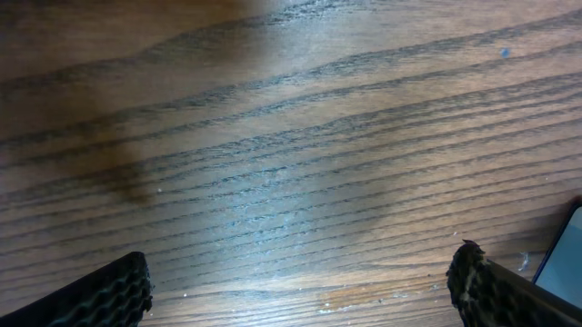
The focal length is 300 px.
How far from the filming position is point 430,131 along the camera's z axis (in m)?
0.117

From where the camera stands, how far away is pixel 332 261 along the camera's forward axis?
0.143m

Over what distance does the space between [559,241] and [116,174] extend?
0.748ft

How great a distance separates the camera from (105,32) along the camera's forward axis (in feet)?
0.263

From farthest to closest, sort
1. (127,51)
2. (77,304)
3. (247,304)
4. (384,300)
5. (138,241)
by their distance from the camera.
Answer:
1. (384,300)
2. (247,304)
3. (138,241)
4. (127,51)
5. (77,304)

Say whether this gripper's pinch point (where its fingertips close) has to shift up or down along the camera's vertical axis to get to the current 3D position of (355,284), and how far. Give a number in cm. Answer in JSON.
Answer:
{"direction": "down", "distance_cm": 3.0}

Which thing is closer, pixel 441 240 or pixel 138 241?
pixel 138 241

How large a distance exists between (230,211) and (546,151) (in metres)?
0.145

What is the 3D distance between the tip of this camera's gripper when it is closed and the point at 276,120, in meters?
0.050

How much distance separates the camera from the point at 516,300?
0.069 meters

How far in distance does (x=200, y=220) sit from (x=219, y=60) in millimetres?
62

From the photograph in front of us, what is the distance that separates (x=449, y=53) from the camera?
0.102 metres

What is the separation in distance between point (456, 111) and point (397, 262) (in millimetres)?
82

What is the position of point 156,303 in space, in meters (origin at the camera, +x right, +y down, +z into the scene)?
(-0.062, 0.064, 0.135)

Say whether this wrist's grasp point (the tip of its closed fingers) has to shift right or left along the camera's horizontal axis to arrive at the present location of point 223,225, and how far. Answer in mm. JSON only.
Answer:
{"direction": "left", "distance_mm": 27}

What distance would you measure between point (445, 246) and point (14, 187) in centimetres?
18.5

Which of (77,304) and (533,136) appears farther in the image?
(533,136)

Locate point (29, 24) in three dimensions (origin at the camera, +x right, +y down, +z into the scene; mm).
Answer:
(-68, -37, 76)

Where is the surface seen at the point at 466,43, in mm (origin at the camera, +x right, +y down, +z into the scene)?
(60, -42, 102)

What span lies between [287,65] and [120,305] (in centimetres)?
8.4

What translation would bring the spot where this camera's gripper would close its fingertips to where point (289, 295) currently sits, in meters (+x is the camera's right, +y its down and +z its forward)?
(0.000, 0.033, 0.055)

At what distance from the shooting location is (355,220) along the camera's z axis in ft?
0.436

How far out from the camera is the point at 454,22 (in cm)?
9.7

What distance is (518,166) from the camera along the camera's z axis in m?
0.136

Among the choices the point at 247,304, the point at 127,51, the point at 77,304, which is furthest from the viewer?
the point at 247,304

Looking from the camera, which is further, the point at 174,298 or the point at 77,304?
the point at 174,298

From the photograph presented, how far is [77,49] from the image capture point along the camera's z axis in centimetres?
8.1
